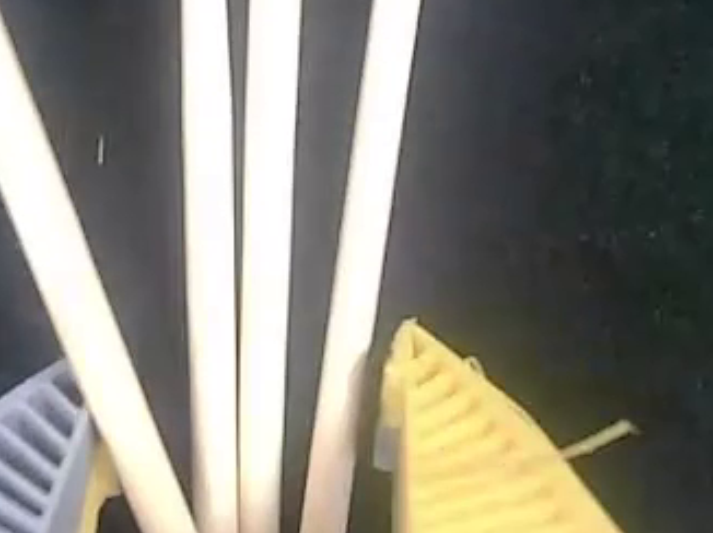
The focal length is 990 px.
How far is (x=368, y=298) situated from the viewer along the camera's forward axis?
0.133 m

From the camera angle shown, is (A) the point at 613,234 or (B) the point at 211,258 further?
(A) the point at 613,234

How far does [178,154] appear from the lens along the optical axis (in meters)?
0.128

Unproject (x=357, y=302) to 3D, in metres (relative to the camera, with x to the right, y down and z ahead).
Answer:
(0.000, 0.005, 0.132)

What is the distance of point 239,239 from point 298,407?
0.080ft

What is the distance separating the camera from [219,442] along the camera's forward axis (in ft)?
0.413

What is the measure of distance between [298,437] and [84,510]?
38mm

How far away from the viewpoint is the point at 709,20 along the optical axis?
5.74 inches

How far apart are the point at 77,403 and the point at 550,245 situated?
71 mm

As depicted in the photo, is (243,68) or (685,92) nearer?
(243,68)

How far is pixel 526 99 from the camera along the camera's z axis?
0.461 feet

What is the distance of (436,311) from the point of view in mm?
144

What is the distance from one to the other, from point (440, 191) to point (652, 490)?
0.059m

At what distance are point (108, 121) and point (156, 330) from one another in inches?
1.11

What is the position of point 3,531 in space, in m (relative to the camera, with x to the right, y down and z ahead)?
(-0.033, 0.025, 0.091)

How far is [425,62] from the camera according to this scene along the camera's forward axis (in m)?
0.135

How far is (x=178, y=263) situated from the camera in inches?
5.07

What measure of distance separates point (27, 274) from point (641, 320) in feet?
0.292

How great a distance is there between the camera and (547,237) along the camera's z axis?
0.146 metres

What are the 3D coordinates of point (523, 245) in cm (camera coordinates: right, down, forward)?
(2.4, -0.3, 14.5)

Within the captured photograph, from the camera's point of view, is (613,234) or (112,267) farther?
(613,234)
